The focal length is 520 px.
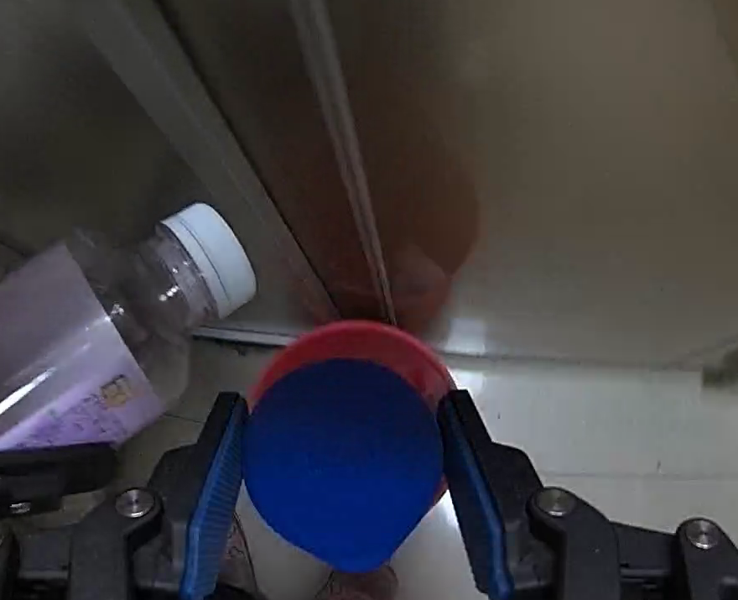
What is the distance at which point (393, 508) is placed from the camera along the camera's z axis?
0.100 meters

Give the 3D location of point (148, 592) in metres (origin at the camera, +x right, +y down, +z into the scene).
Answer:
(-0.028, 0.039, 0.056)

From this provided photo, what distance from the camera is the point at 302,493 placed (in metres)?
0.101

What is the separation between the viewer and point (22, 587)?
1.97 inches

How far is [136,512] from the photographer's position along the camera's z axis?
0.207 ft

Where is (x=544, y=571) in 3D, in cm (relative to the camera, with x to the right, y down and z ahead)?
(2.4, 3.7, 6.1)

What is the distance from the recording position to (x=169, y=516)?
68 mm

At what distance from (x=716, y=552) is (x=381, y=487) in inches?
2.58

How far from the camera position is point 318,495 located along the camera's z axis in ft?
0.331

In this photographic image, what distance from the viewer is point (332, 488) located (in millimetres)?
101

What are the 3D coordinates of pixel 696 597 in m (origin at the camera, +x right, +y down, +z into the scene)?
(0.044, 0.040, 0.050)

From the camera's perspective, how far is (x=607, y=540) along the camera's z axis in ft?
0.197

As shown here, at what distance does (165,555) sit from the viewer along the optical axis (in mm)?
61
